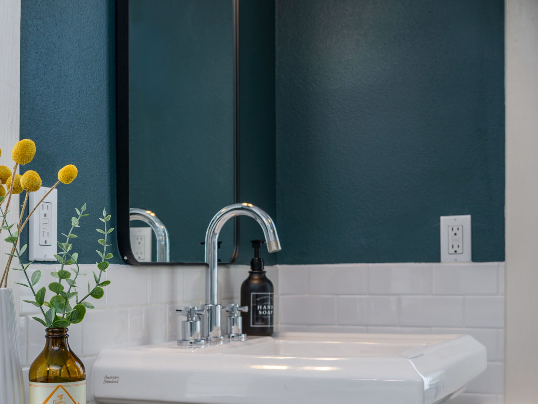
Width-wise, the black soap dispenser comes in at 0.06 m.
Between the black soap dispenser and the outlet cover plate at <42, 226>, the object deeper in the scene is the black soap dispenser.
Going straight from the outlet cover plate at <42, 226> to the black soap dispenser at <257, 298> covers 0.69 m.
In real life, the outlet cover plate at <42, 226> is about 0.11 m long.
